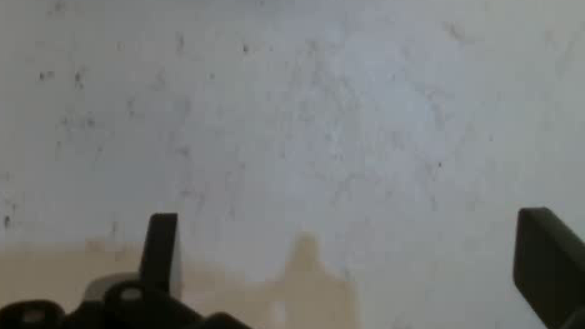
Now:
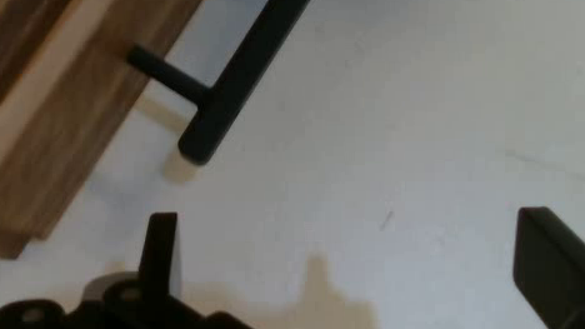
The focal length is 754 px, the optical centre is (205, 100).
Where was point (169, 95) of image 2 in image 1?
out of view
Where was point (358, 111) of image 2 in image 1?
out of view
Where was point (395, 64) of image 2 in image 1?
out of view
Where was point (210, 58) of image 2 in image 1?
out of view
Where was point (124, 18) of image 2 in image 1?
out of view
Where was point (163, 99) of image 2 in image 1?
out of view
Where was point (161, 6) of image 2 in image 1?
out of view
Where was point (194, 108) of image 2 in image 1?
out of view
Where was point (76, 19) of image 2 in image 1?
out of view
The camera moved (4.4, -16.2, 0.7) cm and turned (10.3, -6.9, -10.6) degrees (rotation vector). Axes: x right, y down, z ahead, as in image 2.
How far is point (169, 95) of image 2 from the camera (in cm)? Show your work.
In image 1: out of view, so can't triangulate
Depth by eye ≈ 41.1 cm
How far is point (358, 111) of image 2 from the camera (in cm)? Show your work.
In image 1: out of view, so can't triangulate
Depth by eye ≈ 39.9 cm
